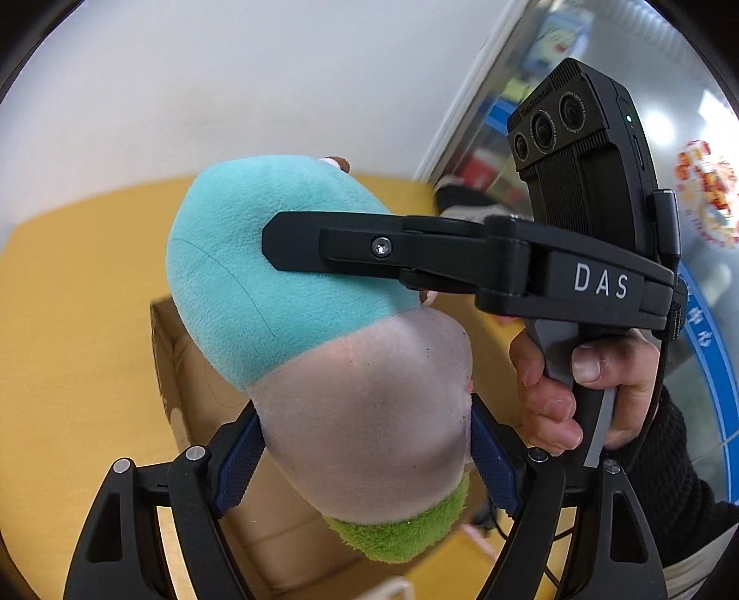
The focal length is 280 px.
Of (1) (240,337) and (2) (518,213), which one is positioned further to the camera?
(2) (518,213)

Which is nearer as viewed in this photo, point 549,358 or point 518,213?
point 549,358

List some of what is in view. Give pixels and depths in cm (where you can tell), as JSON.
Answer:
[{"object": "plush toy", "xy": [295, 296], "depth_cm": 8.2}, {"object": "open cardboard box", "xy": [194, 369], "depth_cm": 30.8}, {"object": "glass door", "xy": [508, 115]}]

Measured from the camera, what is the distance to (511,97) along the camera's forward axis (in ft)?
2.152

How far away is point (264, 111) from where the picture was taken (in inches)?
20.36

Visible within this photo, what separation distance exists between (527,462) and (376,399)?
4.9 cm

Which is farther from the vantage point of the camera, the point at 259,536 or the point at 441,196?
the point at 441,196

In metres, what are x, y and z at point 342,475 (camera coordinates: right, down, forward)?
(-0.008, 0.053, 0.085)

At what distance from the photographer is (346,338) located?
3.28 inches

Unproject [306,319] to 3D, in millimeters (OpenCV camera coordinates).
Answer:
(-17, 1, 82)

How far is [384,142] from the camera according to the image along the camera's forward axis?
2.546 feet

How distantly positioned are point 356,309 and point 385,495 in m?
0.065

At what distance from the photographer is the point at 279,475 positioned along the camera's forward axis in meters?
0.276

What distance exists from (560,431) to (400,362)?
99mm

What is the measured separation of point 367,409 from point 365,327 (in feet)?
0.080

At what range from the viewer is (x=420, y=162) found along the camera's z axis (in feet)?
3.014

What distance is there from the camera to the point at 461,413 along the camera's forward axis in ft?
0.302

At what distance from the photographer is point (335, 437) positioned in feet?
0.272
